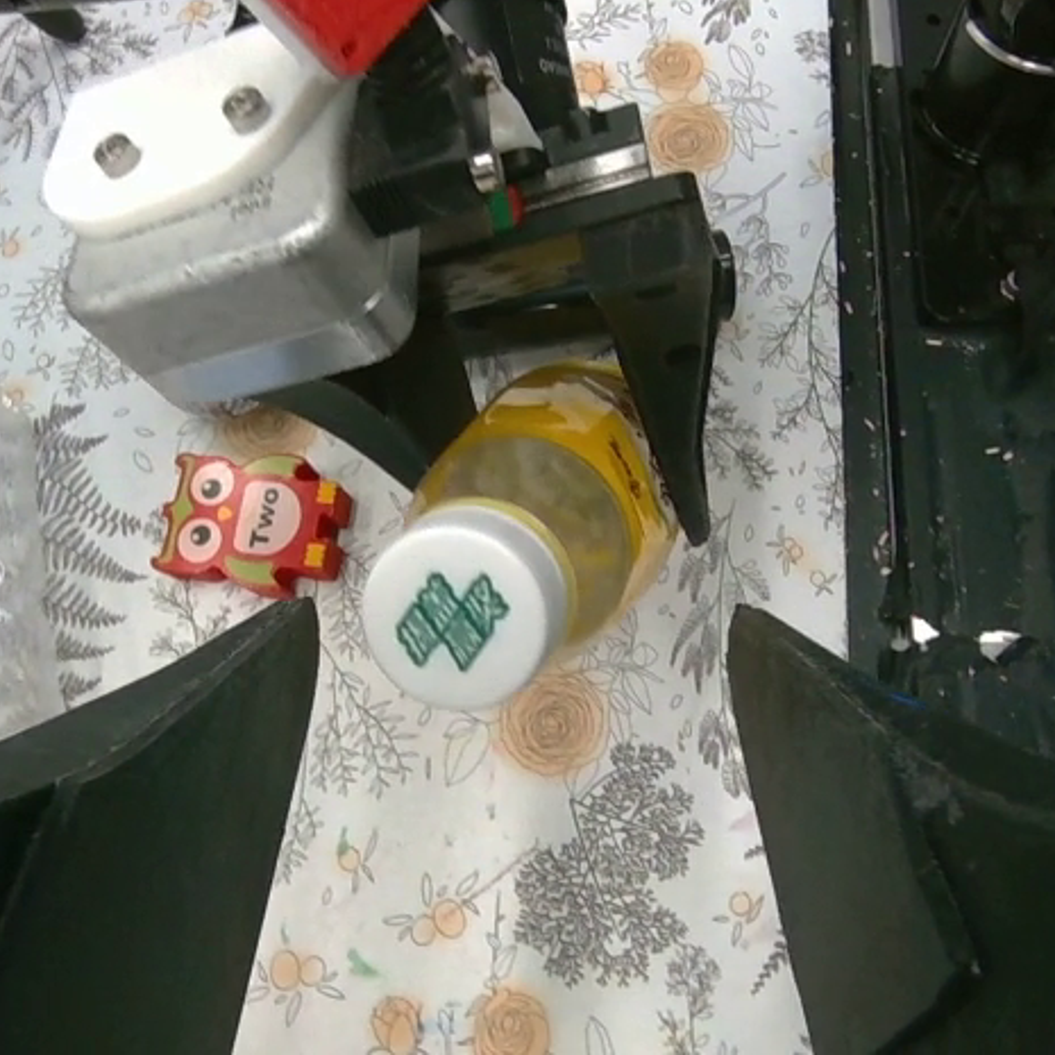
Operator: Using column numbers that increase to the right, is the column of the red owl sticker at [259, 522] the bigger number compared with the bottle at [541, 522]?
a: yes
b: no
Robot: b
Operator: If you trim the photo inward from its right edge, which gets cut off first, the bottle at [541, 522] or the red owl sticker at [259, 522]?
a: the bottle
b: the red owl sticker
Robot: a
